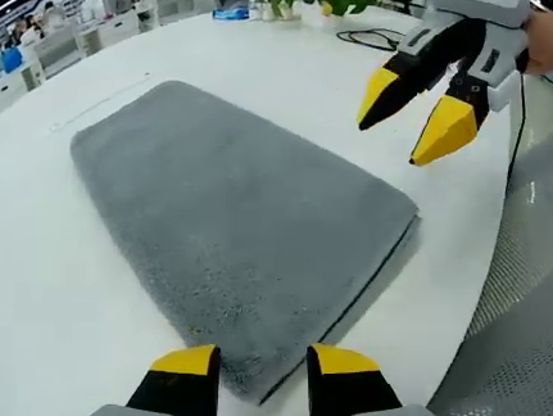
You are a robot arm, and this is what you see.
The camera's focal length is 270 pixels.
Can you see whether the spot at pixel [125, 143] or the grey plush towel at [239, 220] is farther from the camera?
spot at pixel [125, 143]
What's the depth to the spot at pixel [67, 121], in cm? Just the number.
35.7
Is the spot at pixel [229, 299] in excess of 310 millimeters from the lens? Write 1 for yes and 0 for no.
0
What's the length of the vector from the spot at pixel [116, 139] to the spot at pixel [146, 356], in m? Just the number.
0.246
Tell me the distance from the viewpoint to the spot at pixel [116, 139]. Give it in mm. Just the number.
274
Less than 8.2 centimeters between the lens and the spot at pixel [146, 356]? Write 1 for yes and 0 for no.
0
